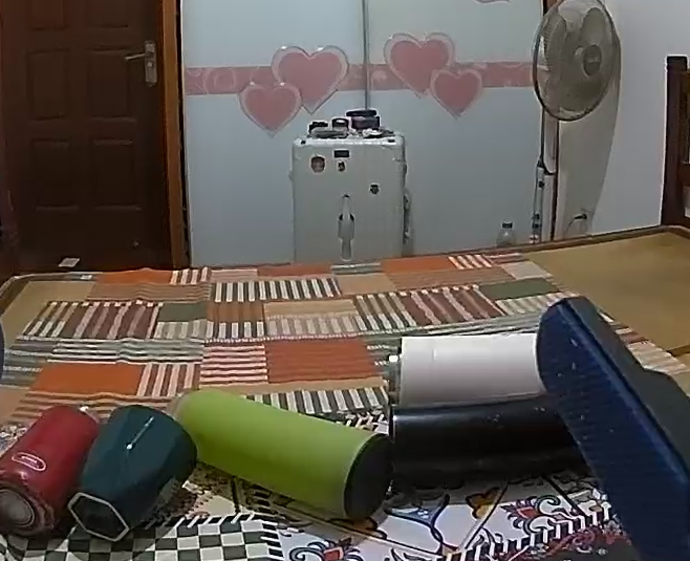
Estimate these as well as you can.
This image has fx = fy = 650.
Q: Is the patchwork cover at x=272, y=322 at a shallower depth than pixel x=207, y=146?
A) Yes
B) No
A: A
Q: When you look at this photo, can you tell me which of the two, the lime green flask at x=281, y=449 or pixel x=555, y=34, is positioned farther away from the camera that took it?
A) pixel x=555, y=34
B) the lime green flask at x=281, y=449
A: A
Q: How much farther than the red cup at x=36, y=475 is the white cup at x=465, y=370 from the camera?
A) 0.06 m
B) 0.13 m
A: B
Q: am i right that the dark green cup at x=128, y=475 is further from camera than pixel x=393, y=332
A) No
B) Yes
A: A
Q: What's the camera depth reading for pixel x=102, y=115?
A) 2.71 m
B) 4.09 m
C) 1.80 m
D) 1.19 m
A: A
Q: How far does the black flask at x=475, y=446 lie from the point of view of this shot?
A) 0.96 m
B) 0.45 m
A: B
